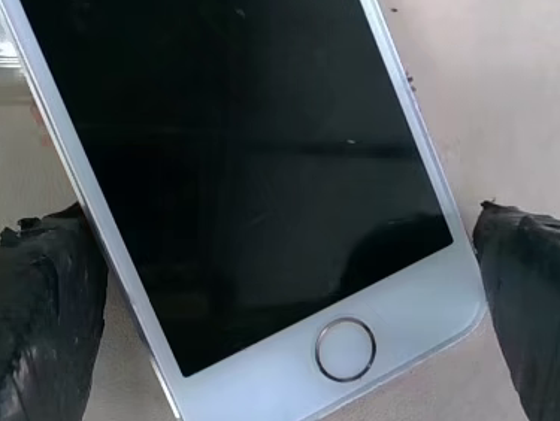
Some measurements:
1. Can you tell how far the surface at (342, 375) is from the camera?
Somewhere near 3.9 in.
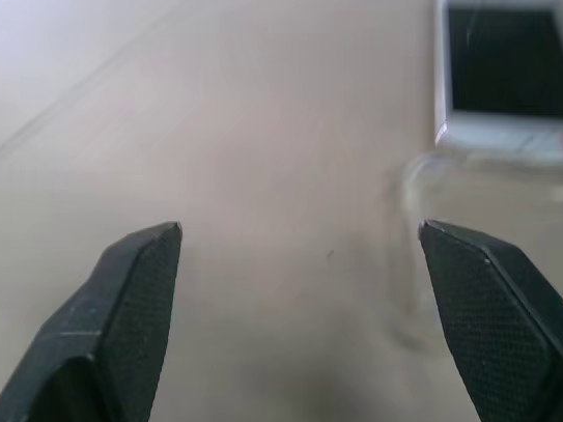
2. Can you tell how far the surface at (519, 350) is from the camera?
Somewhere near 2.5 in.
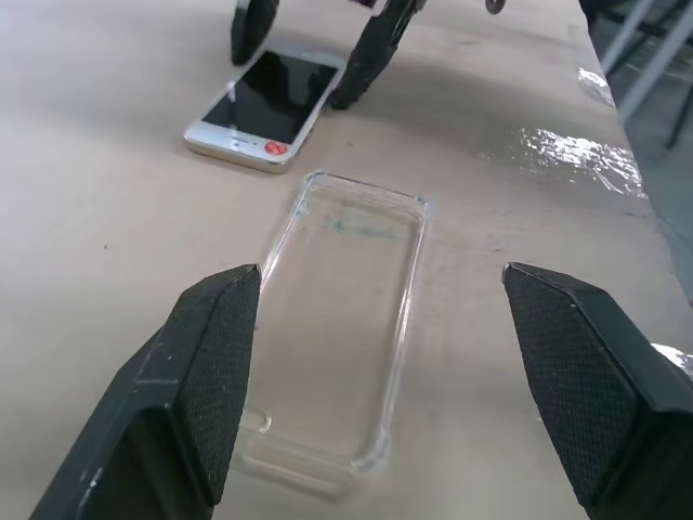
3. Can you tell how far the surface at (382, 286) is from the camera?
Somewhere near 6.6 in.
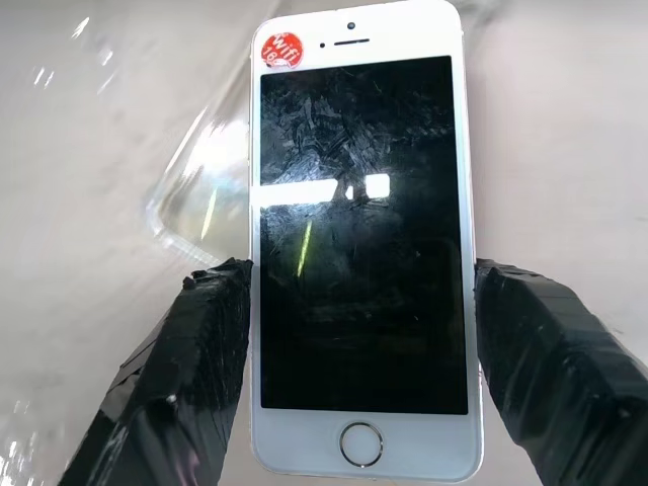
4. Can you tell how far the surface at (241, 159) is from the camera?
Somewhere near 4.7 in.
